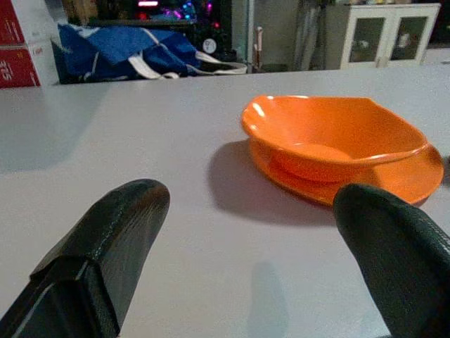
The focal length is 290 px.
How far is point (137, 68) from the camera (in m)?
0.760
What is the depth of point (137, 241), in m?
0.080
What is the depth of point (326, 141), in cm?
35.8
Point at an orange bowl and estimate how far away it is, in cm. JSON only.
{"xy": [325, 139], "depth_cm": 35.8}
